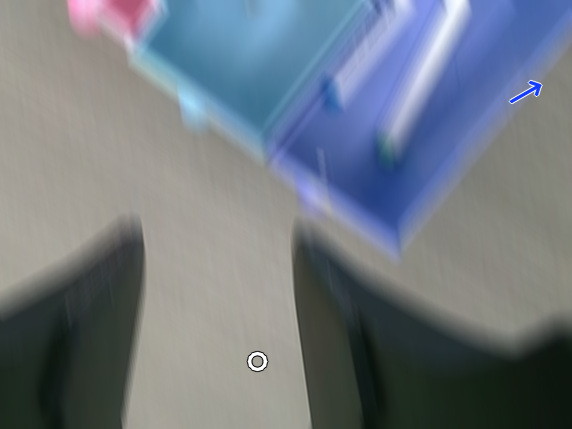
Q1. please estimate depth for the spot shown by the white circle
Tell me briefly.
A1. The spot shown by the white circle sits about 13.5 in away.

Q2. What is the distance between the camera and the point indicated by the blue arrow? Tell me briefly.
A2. The camera is 12.4 in from the point indicated by the blue arrow.

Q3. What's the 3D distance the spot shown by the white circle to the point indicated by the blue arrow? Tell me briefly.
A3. Just about 9.2 in.

